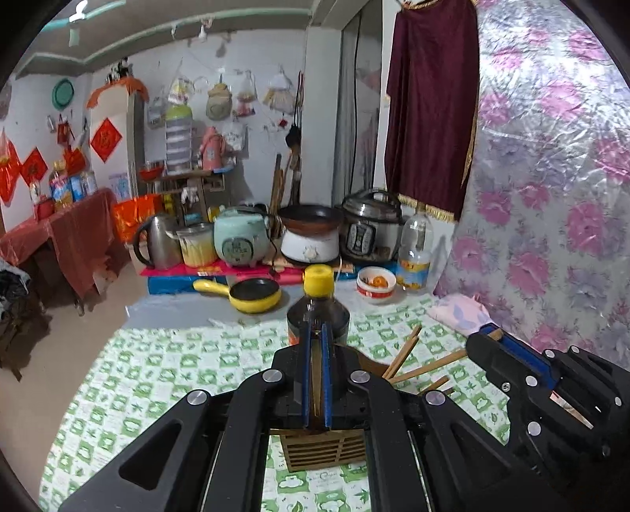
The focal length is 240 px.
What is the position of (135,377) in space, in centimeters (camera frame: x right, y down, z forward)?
(-38.5, 23.2, 37.1)

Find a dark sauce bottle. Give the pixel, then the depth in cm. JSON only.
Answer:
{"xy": [318, 310], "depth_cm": 26.5}

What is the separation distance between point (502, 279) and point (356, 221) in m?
0.548

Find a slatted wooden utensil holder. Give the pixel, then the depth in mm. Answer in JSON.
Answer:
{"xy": [323, 448], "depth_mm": 236}

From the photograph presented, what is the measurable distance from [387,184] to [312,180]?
126.6 centimetres

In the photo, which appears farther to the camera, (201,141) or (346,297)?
(201,141)

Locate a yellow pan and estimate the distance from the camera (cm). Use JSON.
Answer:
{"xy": [251, 294], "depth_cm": 66.2}

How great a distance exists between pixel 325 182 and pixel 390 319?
1.815 m

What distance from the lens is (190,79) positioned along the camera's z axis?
153.1 cm

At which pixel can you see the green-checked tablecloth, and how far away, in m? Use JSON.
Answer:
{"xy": [158, 378], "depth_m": 0.384}

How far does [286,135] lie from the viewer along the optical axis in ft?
6.658

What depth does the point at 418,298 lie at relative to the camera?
0.697 metres

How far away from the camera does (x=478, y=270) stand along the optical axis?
22.84 inches

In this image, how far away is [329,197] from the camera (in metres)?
2.235

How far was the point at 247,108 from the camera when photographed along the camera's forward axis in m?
1.823

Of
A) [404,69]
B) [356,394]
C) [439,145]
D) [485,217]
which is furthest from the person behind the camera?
[404,69]

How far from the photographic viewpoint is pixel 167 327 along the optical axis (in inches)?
21.63

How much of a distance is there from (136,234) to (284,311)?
685 millimetres

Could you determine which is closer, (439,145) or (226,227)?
(439,145)

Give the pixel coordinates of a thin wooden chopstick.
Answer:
(313,378)

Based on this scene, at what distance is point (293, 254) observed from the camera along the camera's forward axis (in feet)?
2.881

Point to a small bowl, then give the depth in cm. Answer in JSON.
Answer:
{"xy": [377, 283], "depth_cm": 70.8}

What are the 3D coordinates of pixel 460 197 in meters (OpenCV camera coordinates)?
(0.413, -0.204, 0.587)
